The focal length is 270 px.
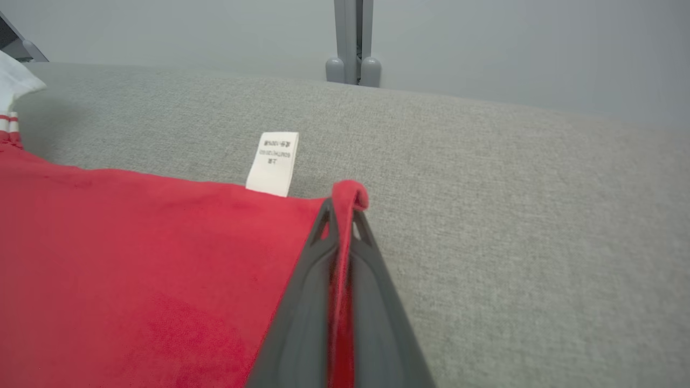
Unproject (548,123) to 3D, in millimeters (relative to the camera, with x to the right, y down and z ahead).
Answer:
(171, -56, 215)

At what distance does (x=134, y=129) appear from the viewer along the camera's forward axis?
20.7 cm

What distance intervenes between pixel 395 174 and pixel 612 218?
0.132m

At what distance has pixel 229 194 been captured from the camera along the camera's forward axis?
0.155 metres

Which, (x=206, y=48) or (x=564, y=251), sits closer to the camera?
(x=564, y=251)

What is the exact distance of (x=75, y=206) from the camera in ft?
0.500

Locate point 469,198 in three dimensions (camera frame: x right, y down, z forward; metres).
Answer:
(0.076, 0.005, 0.159)

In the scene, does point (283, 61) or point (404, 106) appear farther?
point (283, 61)

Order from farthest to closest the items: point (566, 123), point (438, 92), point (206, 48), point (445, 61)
1. point (206, 48)
2. point (438, 92)
3. point (445, 61)
4. point (566, 123)

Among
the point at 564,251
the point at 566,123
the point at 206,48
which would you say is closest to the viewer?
the point at 564,251

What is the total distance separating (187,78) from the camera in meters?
0.265

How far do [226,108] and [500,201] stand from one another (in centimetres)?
22.0

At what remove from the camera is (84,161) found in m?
0.183

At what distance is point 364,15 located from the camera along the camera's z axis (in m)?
0.451

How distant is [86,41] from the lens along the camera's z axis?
0.649m

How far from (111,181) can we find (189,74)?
0.158 m

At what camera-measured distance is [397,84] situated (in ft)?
1.752

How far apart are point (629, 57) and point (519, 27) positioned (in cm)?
17.7

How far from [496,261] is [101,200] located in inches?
9.10

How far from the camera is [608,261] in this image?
134 millimetres

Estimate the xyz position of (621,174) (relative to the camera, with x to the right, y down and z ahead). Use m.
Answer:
(0.194, -0.011, 0.174)

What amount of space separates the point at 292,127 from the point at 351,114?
49 mm
